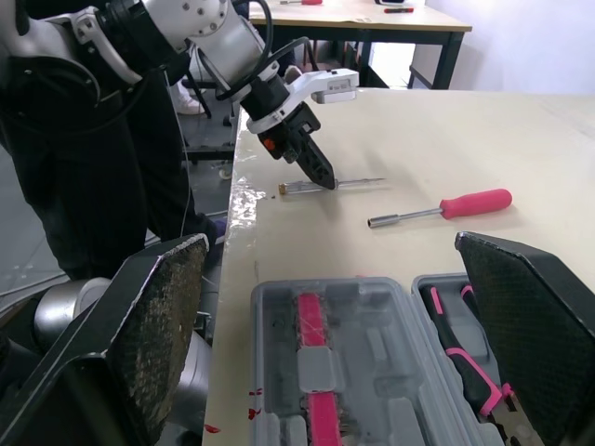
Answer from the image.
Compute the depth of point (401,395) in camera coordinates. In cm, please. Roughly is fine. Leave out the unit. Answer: 23
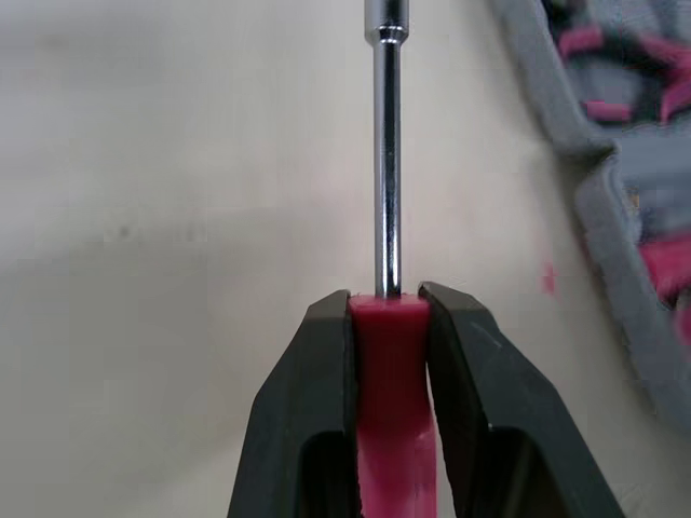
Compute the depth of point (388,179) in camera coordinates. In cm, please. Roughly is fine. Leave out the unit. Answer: 9
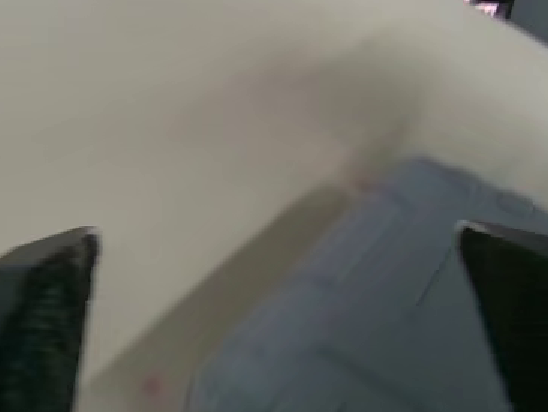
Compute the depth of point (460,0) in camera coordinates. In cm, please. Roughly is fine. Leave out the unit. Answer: 67
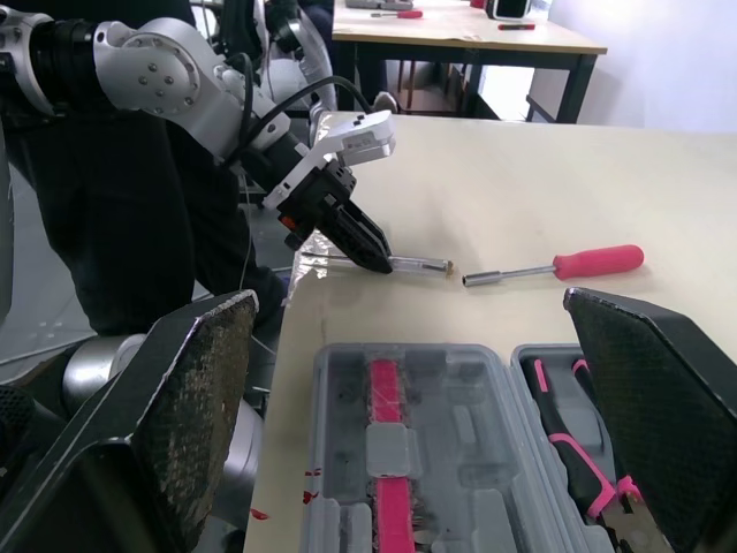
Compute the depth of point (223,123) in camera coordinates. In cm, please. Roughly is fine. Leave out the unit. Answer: 33
